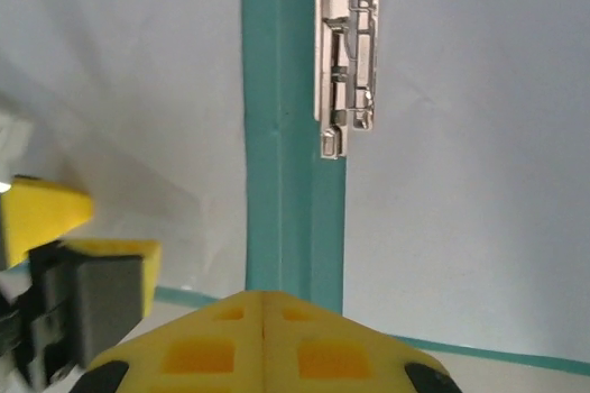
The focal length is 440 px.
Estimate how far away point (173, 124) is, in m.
0.266
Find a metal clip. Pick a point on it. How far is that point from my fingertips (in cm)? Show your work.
Where the fingertips would meet: at (265, 312), depth ≈ 9.4 cm
Metal clip: at (348, 54), depth ≈ 22.6 cm
Ahead = object depth − fingertip depth = 22.6 − 9.4 = 13.2 cm
Right of the fingertips ≈ 4.4 cm
Down from the fingertips ≈ -8.5 cm
Straight-line distance = √(ahead² + right² + down²) = √(13.2² + 4.4² + (-8.5)²) = 16.3 cm
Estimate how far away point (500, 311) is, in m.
0.226
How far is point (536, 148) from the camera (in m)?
0.207
